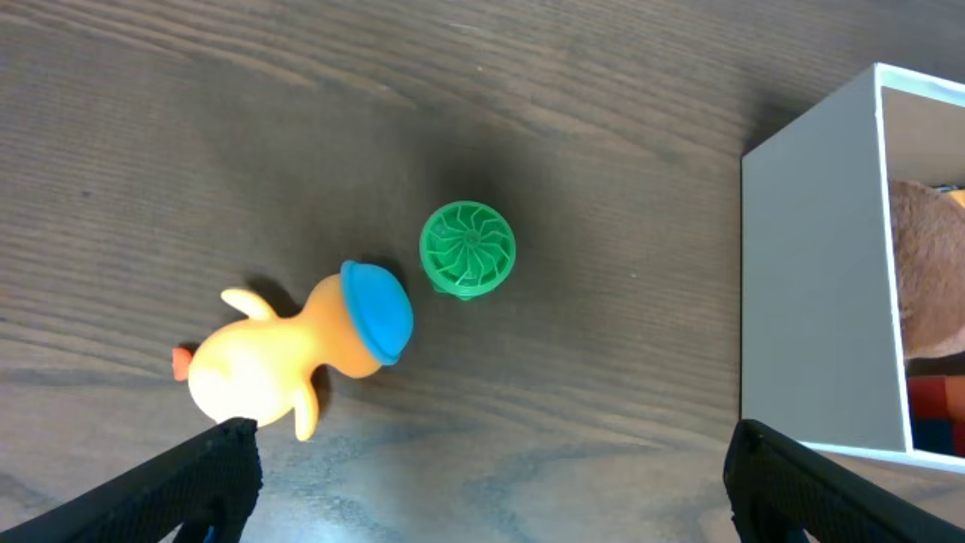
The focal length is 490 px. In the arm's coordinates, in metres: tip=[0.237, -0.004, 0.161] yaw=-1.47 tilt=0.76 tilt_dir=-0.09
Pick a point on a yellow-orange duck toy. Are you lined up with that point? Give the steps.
Yellow-orange duck toy: pixel (249, 368)
Going straight down, the gripper lands at: (424, 426)
Error right in the picture ~ -0.079 m
Error up in the picture ~ 0.024 m
Picture right, in the arm's axes = (cos(yaw), sin(yaw)) = (cos(-1.47), sin(-1.47)) = (0.101, -0.995)
Picture up, in the arm's axes = (-sin(yaw), cos(yaw)) = (0.995, 0.101)
Move = error right * picture right + error up * picture up = -0.079 * (0.101, -0.995) + 0.024 * (0.995, 0.101) = (0.016, 0.081) m
New position = tip + move = (0.237, -0.004) + (0.016, 0.081) = (0.253, 0.077) m
Length of the move = sqrt(0.016**2 + 0.081**2) = 0.083 m
Lined up (within 0.02 m)? 0.083 >= 0.02, so no
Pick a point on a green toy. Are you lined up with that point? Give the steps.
Green toy: pixel (468, 242)
Going straight down, the gripper lands at: (424, 426)
Error right in the picture ~ 0.018 m
Error up in the picture ~ 0.095 m
Picture right, in the arm's axes = (cos(yaw), sin(yaw)) = (cos(-1.47), sin(-1.47)) = (0.101, -0.995)
Picture up, in the arm's axes = (-sin(yaw), cos(yaw)) = (0.995, 0.101)
Move = error right * picture right + error up * picture up = 0.018 * (0.101, -0.995) + 0.095 * (0.995, 0.101) = (0.096, -0.008) m
New position = tip + move = (0.237, -0.004) + (0.096, -0.008) = (0.333, -0.012) m
Length of the move = sqrt(0.096**2 + (-0.008)**2) = 0.096 m
Lined up (within 0.02 m)? 0.096 >= 0.02, so no
